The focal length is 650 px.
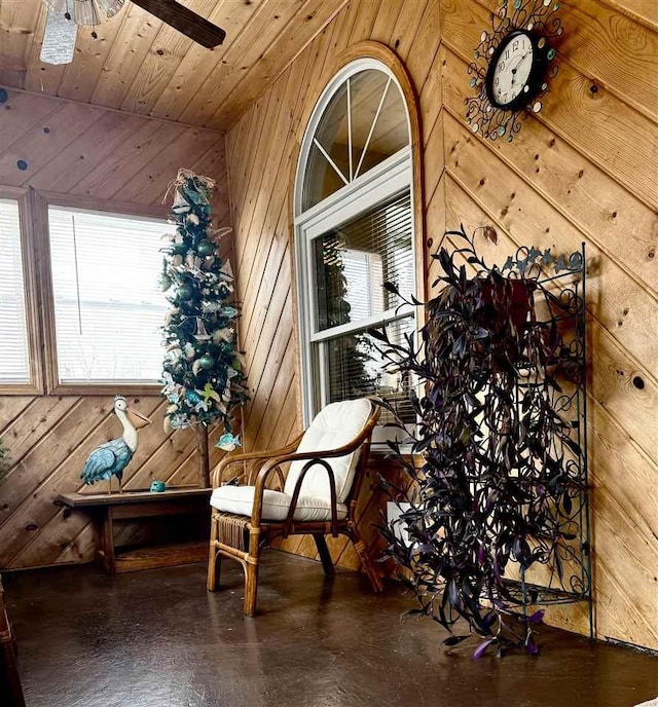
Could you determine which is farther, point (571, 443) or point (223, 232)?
point (223, 232)

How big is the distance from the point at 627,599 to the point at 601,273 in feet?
3.55

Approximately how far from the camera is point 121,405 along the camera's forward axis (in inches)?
160

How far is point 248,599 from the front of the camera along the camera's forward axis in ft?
8.83

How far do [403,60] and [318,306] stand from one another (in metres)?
1.51

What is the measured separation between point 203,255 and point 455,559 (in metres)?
2.84

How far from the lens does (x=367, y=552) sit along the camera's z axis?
3.03m

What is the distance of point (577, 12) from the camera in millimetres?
2289

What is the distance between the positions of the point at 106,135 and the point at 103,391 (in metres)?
1.84

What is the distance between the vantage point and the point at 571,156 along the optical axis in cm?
232

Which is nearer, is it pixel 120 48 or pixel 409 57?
pixel 409 57

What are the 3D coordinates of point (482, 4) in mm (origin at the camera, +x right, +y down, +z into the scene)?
(638, -1448, 2682)

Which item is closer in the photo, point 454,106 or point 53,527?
point 454,106

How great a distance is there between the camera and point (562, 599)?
2254mm

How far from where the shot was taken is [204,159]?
4.99 m

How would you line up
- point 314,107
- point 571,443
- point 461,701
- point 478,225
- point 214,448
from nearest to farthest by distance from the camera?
point 461,701, point 571,443, point 478,225, point 314,107, point 214,448

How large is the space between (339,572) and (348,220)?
6.46ft

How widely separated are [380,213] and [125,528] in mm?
2721

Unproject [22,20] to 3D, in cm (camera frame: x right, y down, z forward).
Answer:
(-172, -187, 362)

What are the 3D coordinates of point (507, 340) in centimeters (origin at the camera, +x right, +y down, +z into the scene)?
(56, -4, 205)

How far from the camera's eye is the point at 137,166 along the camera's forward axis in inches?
186

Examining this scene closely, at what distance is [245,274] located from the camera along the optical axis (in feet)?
16.0

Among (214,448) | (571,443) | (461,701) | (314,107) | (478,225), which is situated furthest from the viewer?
(214,448)
